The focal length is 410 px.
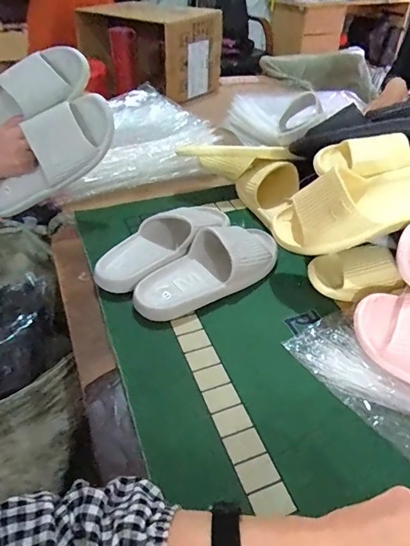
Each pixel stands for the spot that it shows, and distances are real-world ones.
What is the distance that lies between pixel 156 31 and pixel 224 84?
289 millimetres

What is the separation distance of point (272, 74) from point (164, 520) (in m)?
1.613

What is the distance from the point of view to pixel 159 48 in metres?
1.390

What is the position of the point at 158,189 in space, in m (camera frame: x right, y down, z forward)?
(-0.099, -0.180, 0.880)

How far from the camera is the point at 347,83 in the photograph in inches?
64.88

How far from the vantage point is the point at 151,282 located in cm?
59.9

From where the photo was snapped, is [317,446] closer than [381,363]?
Yes

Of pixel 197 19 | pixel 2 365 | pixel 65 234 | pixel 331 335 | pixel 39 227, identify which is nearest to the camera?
pixel 331 335

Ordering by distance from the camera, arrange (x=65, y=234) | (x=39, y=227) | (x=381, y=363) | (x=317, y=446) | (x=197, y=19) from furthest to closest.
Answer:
(x=197, y=19) > (x=39, y=227) > (x=65, y=234) > (x=381, y=363) > (x=317, y=446)

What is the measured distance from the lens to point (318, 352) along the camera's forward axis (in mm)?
529

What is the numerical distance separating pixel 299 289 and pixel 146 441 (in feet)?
1.044

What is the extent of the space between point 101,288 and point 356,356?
0.366 meters

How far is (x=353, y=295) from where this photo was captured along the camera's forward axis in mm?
597

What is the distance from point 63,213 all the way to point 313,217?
1.616 ft

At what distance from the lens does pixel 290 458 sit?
1.413ft

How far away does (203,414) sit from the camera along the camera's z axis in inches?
18.31

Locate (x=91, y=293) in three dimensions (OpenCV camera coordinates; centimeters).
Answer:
(-17.3, 3.1, 62.1)

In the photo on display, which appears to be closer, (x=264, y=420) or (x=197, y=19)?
(x=264, y=420)

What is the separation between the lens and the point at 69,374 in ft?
1.869

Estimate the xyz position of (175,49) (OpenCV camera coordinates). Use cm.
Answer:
(-8.8, -66.4, 121.7)

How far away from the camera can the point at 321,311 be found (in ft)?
1.941

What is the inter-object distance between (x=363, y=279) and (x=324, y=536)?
15.20 inches
